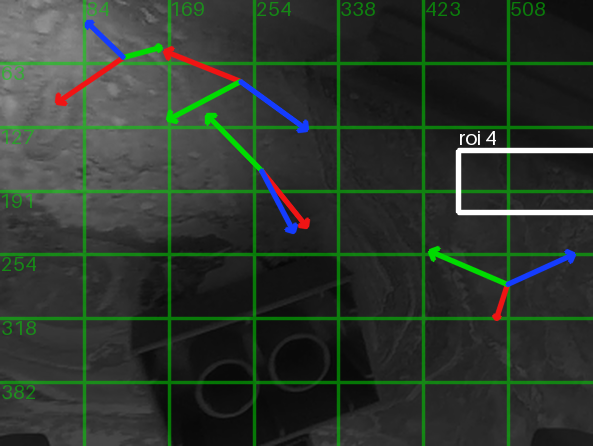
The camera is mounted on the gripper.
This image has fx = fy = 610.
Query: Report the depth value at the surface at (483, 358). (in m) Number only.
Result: 0.166
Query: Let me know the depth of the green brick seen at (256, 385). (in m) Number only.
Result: 0.126
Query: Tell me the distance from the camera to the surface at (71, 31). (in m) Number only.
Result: 0.124
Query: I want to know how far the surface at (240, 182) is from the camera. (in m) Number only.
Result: 0.139
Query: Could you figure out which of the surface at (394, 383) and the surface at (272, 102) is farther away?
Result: surface at (394, 383)
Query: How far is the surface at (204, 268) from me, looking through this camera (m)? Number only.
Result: 0.141
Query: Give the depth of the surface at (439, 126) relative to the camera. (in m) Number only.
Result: 0.149
